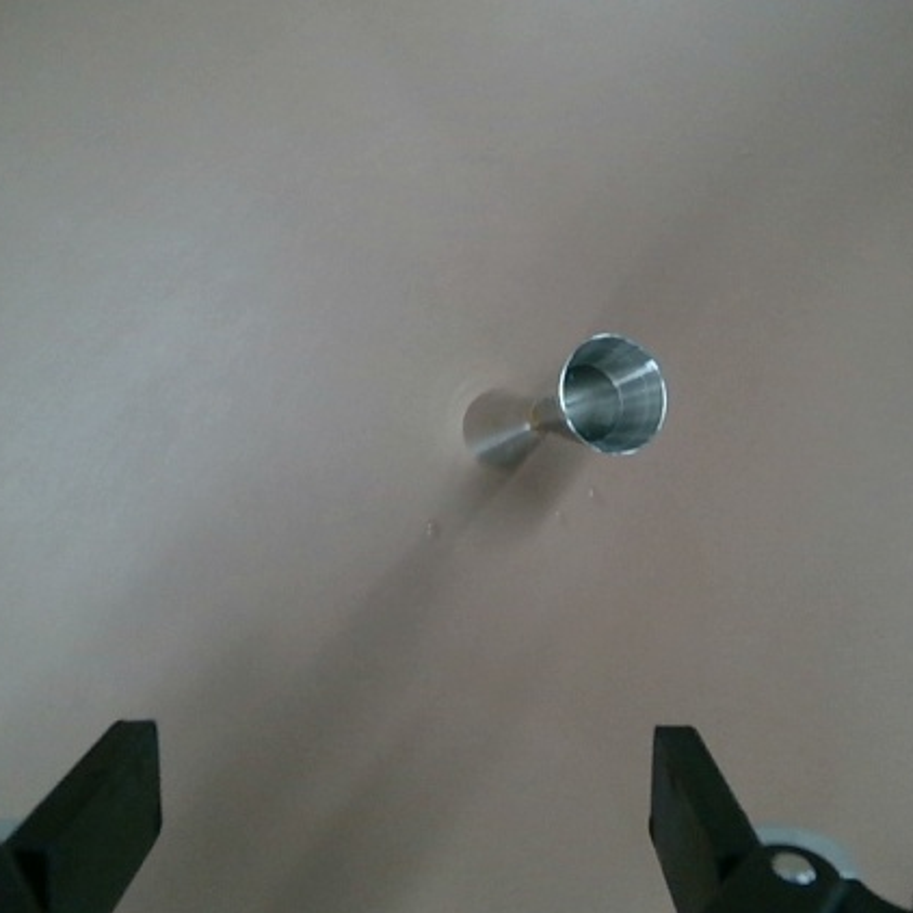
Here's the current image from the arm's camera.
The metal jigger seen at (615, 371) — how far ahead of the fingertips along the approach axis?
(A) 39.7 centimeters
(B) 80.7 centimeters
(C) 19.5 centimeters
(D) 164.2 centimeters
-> C
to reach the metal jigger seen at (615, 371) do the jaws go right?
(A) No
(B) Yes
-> B
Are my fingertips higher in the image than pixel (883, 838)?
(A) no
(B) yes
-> B
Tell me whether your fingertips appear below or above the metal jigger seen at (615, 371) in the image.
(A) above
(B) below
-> B
